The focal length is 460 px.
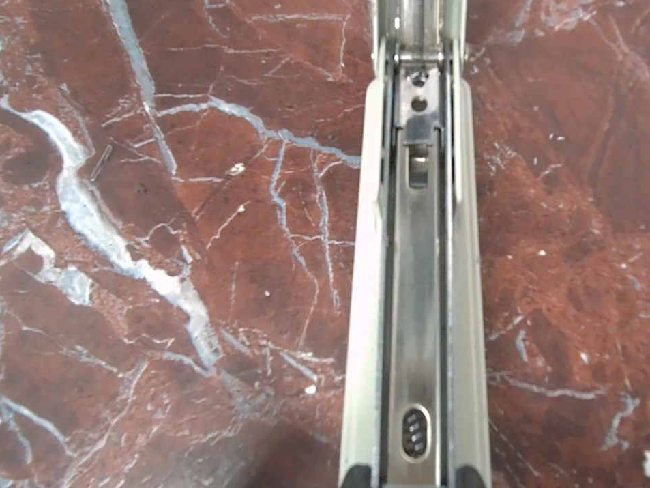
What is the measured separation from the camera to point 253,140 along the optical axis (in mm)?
155

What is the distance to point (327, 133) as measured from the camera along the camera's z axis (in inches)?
5.86

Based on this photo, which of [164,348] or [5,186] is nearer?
[164,348]

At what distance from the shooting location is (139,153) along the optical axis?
0.165 m

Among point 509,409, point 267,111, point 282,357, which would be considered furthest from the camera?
point 267,111

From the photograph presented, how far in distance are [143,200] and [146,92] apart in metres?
0.039

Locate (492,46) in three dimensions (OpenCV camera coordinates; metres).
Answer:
(0.055, -0.061, 0.142)

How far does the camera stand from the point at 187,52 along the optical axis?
173 millimetres

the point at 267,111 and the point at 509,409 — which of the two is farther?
the point at 267,111

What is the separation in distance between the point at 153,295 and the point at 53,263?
3.7cm

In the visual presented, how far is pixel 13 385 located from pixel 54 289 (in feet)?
0.087

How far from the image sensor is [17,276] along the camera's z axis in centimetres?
16.3

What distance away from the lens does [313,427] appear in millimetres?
124

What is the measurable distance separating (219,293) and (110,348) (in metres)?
0.034

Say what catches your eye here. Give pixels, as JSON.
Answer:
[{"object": "stapler", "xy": [413, 272]}]

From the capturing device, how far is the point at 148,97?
172mm

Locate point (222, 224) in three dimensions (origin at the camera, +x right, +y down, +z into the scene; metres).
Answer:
(-0.030, -0.006, 0.149)

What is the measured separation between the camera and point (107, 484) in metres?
0.135
